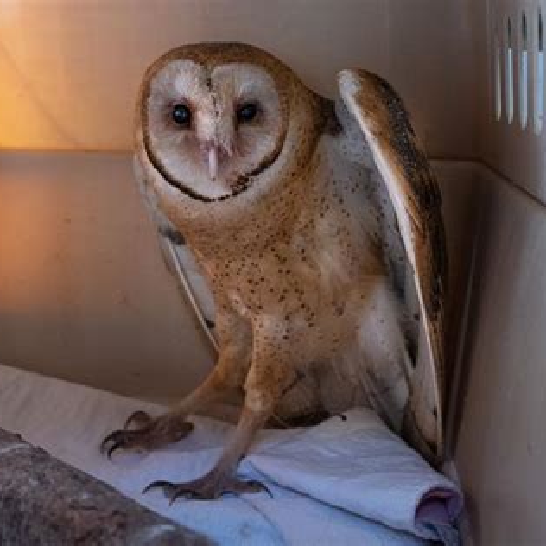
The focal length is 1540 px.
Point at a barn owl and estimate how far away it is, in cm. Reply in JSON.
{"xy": [296, 247], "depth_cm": 101.6}
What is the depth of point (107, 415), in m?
1.133
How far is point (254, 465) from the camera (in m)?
1.021
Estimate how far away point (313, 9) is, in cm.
112.6
